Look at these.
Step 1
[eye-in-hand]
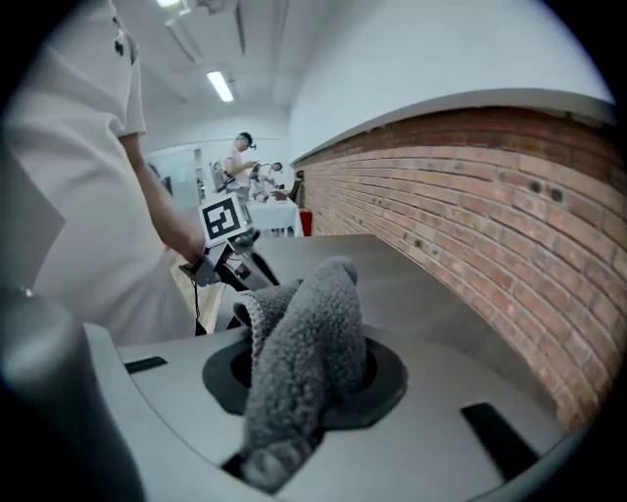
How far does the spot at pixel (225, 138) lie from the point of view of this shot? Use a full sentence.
The picture puts the spot at pixel (225, 138) at a depth of 3.15 m.

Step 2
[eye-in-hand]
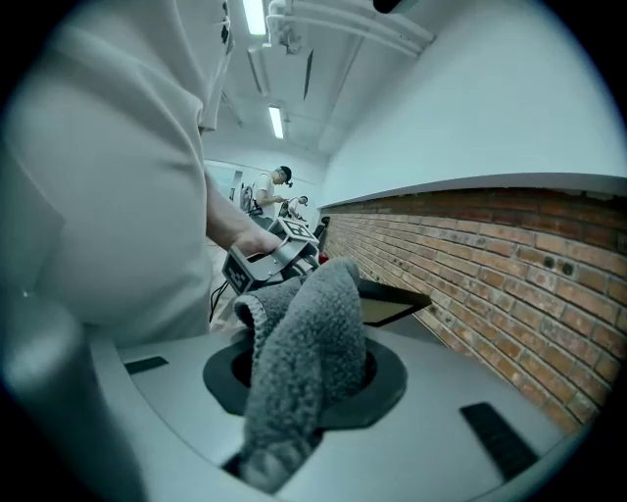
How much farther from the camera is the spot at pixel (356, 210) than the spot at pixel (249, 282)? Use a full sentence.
How much farther the spot at pixel (356, 210) is than the spot at pixel (249, 282) from the camera: 1.66 m.

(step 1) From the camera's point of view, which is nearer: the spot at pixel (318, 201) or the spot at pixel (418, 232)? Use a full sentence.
Of the spot at pixel (318, 201) and the spot at pixel (418, 232), nearest the camera position is the spot at pixel (418, 232).

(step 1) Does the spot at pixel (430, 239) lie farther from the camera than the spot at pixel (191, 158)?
No.

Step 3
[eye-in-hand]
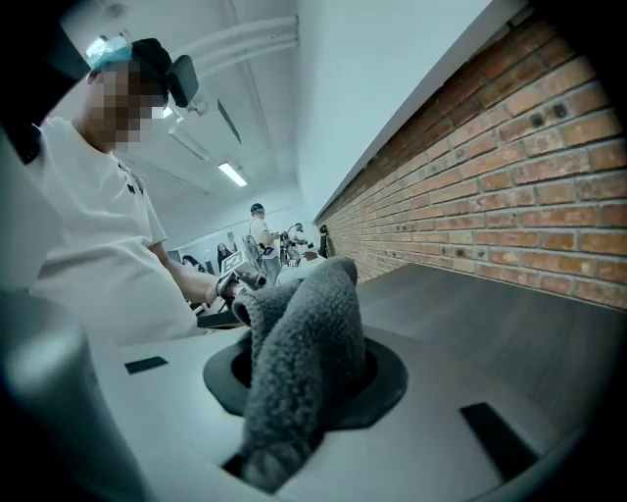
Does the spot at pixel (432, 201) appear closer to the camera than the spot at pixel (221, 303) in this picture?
No.

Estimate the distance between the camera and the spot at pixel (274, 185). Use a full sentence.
In this image, the depth of the spot at pixel (274, 185) is roughly 4.40 m.

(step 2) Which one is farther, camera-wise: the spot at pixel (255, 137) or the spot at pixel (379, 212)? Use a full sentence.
Comparing the spot at pixel (255, 137) with the spot at pixel (379, 212), the object at greater depth is the spot at pixel (255, 137).

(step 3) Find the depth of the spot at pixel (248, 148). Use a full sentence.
From the lens, the spot at pixel (248, 148) is about 2.58 m away.

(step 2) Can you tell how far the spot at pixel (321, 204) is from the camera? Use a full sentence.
Seen from the camera, the spot at pixel (321, 204) lies at a depth of 3.73 m.

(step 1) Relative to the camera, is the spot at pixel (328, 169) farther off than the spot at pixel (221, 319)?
Yes.

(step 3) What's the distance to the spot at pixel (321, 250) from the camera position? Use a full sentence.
In camera coordinates, the spot at pixel (321, 250) has a depth of 3.13 m.

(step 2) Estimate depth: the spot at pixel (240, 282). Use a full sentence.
The estimated depth of the spot at pixel (240, 282) from the camera is 0.18 m.

